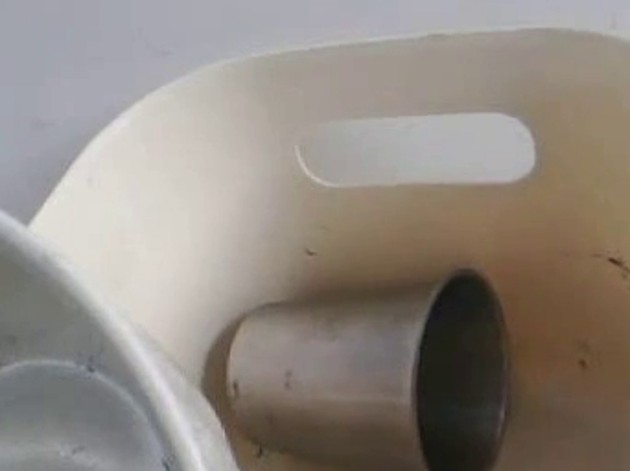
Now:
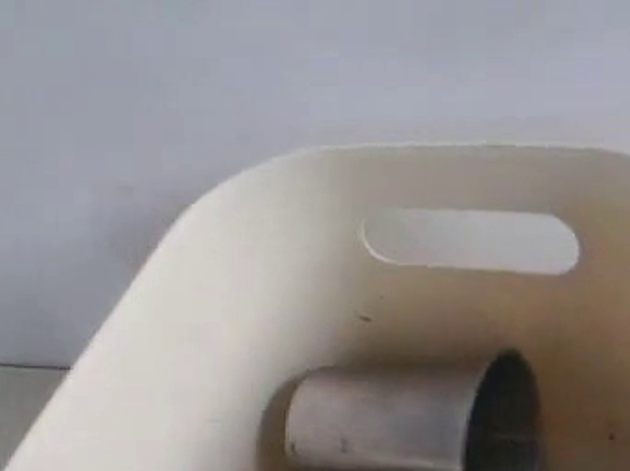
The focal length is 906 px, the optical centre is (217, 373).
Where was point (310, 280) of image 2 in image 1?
[245, 208]
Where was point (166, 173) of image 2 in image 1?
[80, 99]
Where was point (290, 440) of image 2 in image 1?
[232, 379]
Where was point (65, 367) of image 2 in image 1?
out of view
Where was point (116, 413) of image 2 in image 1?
hidden
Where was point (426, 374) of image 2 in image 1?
[377, 304]
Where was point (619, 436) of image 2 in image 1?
[591, 360]
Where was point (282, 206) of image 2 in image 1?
[206, 124]
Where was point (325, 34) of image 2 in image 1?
out of view
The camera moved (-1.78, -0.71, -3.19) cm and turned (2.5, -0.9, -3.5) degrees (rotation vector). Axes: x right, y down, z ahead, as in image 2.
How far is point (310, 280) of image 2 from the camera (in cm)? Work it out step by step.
Same point in image 1: (245, 208)
Lens distortion: small
Without the rotation = (245, 208) rotated by (-2.5, 0.9, 3.5) degrees = (268, 251)
Disparity in x = 268 − 310 = -42 px
Pixels from centre = 268 − 217 = 51 px
Depth = (focal length × move right − pixels from centre × move ahead) / disparity = (906 × (-1.78) − 51 × (-3.19)) / (-42) = (-1612.68 − (-162.69)) / (-42) = -1449.99 / (-42) = 34.5 cm
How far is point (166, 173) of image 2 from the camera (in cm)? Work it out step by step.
Same point in image 1: (80, 99)
Lens distortion: small
Without the rotation = (80, 99) rotated by (-2.5, 0.9, 3.5) degrees = (112, 135)
Disparity in x = 112 − 166 = -54 px
Pixels from centre = 112 − 217 = -105 px
Depth = (focal length × move right − pixels from centre × move ahead) / disparity = (906 × (-1.78) − (-105) × (-3.19)) / (-54) = (-1612.68 − 334.95) / (-54) = -1947.63 / (-54) = 36.1 cm
